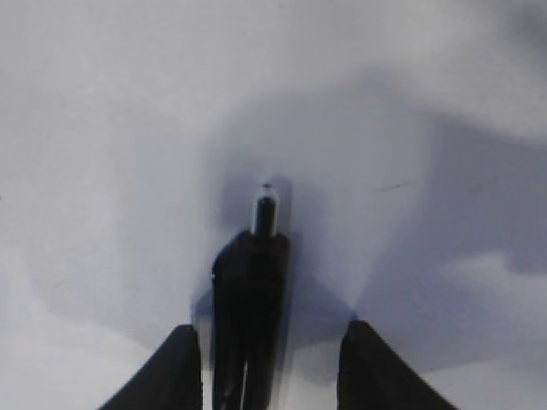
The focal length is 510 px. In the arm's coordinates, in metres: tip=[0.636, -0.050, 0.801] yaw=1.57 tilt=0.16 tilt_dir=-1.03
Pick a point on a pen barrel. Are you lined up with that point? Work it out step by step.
Pen barrel: pixel (247, 345)
Spot straight below the gripper: (265, 339)
Gap right in the image ≈ -0.003 m
Gap up in the image ≈ 0.008 m
Image right, in the arm's axes = (cos(yaw), sin(yaw)) = (cos(1.57), sin(1.57)) = (0.001, 1.000)
Image up, in the arm's axes = (-sin(yaw), cos(yaw)) = (-1.000, 0.001)
Move = gap right × image right + gap up × image up = -0.003 × (0.001, 1.000) + 0.008 × (-1.000, 0.001) = (-0.008, -0.003) m
New position = tip + move = (0.636, -0.050) + (-0.008, -0.003) = (0.628, -0.053) m
Distance to move = √((-0.008)² + (-0.003)²) = 0.009 m
Lined up (within 0.02 m)? 0.009 < 0.02, so yes
